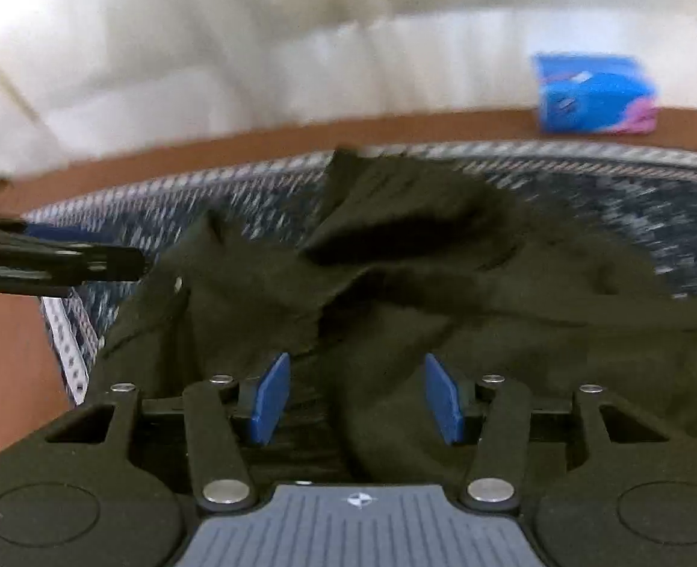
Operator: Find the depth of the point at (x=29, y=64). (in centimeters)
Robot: 49.9
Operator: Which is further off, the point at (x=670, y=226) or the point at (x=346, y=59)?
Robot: point at (x=346, y=59)
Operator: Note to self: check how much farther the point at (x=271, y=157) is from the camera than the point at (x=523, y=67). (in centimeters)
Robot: 7.6
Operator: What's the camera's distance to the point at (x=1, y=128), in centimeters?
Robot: 61.9
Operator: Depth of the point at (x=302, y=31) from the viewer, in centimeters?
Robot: 44.0
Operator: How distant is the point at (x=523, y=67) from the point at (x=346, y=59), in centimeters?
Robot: 19.8
